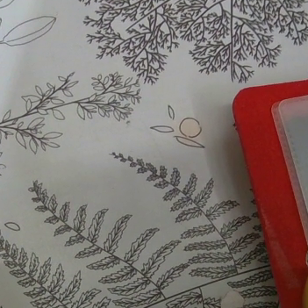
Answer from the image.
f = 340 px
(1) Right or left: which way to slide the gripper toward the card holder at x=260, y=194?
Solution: right
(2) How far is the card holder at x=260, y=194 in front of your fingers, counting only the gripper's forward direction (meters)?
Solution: 0.02
